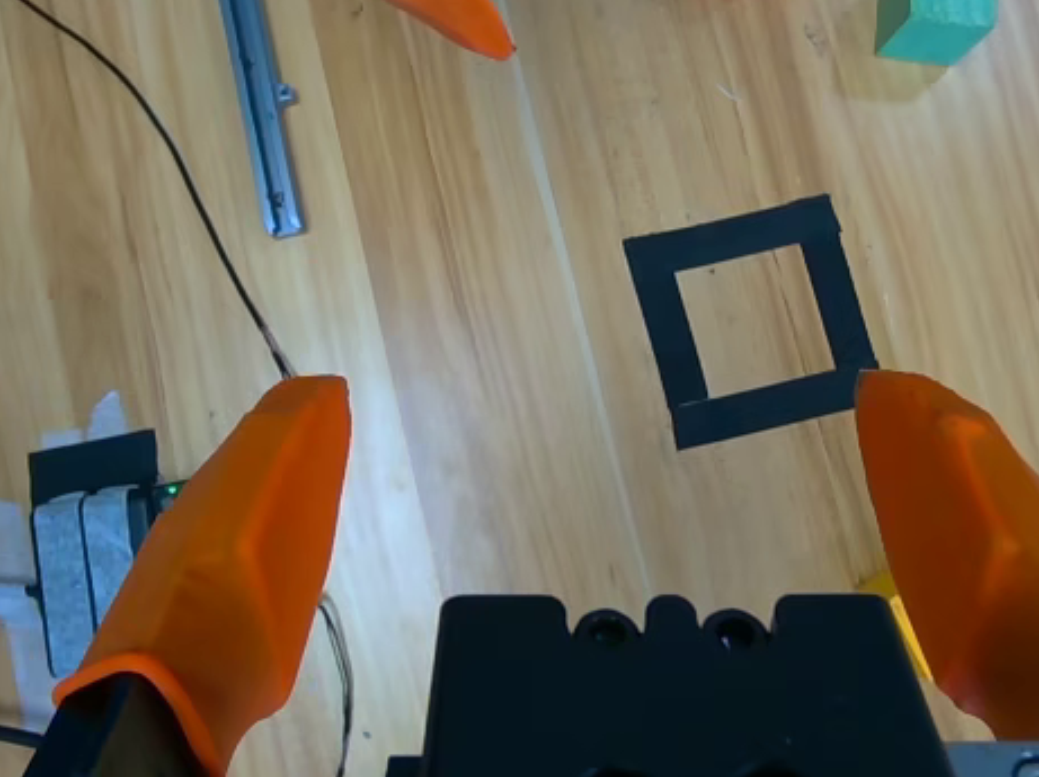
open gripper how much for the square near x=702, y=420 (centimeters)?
Roughly 10.0 centimeters.
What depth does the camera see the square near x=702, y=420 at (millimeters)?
Roughly 410 millimeters.
